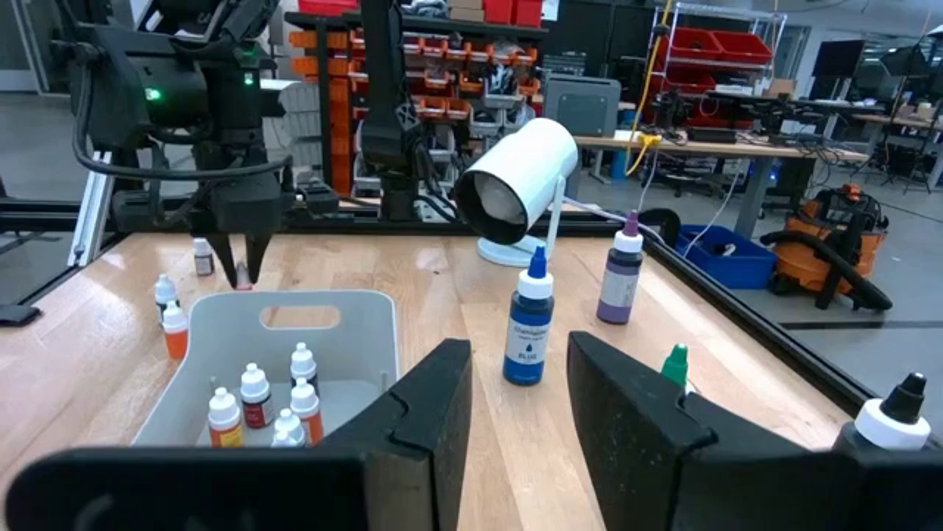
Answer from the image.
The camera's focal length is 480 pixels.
- If a cursor moved straight across the picture from right to left, would it pass the orange bottle at (x=174, y=319) before the purple bottle at (x=624, y=264)?
- No
- In the OpenGL convention, where the camera looks down the negative z axis, which object has a z value nearer to zero, the purple bottle at (x=624, y=264) or the white cap at (x=224, y=410)?
- The white cap
- From the camera's view, can you rule out the white cap at (x=224, y=410) being to the right of the blue bottle at (x=532, y=300)?
- Yes
- If the white cap at (x=224, y=410) is the target, is a leftward correction in the camera view the wrong move?
- No
- If only the orange bottle at (x=174, y=319) can be moved, which way, left or right, should it go in the camera image to line up with the gripper?
- Right
- Which way should I slide the picture under the crop box to centre the purple bottle at (x=624, y=264), right or left?
- Left
